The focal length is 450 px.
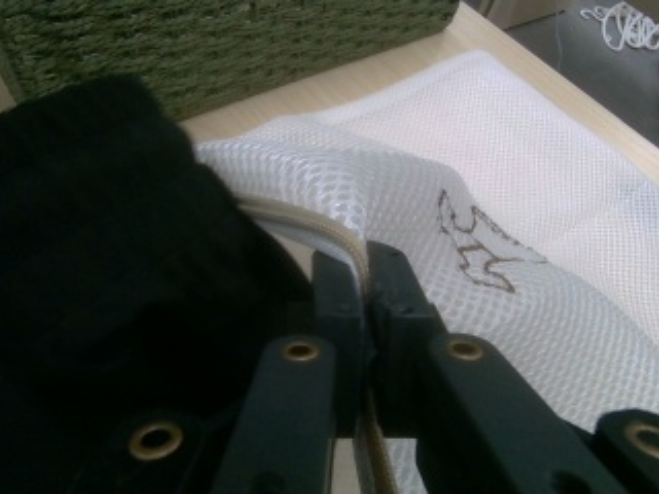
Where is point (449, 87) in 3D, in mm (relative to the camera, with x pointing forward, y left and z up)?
(366, -97, 130)

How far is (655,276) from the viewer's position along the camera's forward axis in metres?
0.303

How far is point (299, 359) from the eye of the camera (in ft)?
0.228

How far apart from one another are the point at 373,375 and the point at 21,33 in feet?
0.772

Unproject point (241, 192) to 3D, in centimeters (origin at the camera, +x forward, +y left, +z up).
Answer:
(13.8, 2.7, 1.7)

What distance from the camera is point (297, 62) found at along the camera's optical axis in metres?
0.326

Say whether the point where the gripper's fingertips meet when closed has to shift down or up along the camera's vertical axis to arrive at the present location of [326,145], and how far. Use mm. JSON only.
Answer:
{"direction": "up", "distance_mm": 79}

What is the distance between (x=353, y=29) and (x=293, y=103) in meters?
0.073

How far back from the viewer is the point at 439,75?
0.373 metres

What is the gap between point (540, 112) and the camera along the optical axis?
371mm

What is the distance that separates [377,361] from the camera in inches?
3.37

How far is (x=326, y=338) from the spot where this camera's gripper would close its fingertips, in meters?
0.032

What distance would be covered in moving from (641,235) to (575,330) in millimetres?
139

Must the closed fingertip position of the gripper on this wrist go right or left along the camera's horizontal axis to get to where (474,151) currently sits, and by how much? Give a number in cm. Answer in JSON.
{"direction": "right", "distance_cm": 10.3}

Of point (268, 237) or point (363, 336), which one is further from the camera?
point (268, 237)

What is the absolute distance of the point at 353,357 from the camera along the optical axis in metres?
0.082

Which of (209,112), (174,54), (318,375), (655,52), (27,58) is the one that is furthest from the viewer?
(655,52)

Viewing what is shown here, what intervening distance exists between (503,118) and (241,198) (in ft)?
0.952

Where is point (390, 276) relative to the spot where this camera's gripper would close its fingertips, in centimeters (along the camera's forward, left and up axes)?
(-1.7, -0.9, 0.2)

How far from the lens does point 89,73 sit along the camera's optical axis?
0.785 ft

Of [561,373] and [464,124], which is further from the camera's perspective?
[464,124]

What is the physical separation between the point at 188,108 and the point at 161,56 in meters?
0.044

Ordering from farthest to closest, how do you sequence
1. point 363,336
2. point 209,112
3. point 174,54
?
point 209,112 > point 174,54 > point 363,336

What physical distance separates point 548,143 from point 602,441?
34.2 centimetres

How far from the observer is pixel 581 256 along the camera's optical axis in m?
0.301

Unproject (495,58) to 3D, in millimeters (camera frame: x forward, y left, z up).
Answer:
(397, -145, 165)
